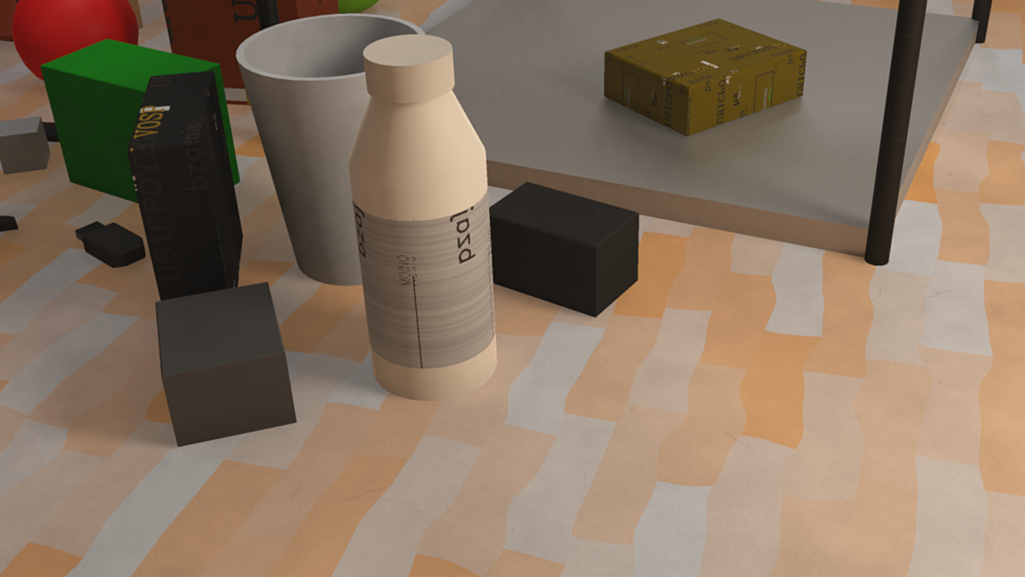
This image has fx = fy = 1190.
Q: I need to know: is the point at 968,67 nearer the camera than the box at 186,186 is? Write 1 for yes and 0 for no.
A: 0
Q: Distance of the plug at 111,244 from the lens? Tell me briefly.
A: The estimated depth of the plug at 111,244 from the camera is 54.2 cm.
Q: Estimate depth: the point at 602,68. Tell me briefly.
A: The z-distance from the camera to the point at 602,68 is 69.1 cm.
